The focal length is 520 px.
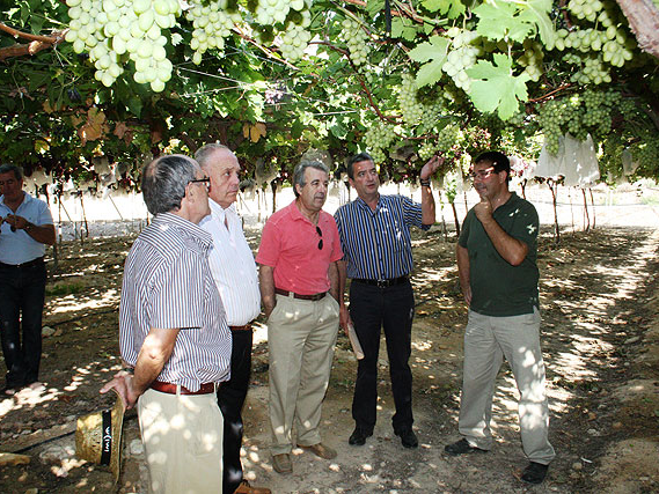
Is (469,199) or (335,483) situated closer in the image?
(335,483)

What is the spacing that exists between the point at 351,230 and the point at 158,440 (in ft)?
7.03

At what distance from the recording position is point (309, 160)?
3510mm

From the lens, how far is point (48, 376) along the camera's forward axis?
17.3ft

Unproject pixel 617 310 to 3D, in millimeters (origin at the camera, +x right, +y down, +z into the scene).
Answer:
(4816, 1064, 8623)

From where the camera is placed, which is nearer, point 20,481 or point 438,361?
point 20,481

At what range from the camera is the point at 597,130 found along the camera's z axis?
3.93 metres

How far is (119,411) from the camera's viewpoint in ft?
6.13

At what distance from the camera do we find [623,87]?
3.60 meters

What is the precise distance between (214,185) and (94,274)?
32.0ft

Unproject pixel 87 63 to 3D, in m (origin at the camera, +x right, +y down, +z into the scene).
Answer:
(-1.63, -1.24, 3.47)

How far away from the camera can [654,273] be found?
1202 centimetres

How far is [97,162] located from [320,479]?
7.63 metres

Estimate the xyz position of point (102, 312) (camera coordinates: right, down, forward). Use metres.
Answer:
(-3.60, 1.05, 8.18)

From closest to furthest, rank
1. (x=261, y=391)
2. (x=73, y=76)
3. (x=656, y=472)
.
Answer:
(x=656, y=472)
(x=73, y=76)
(x=261, y=391)

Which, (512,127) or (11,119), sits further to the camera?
(11,119)

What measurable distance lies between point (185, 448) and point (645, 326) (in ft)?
24.1

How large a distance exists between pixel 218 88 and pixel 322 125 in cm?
162

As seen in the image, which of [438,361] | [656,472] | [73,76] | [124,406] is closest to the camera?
[124,406]

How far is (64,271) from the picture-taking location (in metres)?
12.4

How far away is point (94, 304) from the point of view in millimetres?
8808

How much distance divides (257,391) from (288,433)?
137 cm

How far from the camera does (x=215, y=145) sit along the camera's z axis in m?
2.95
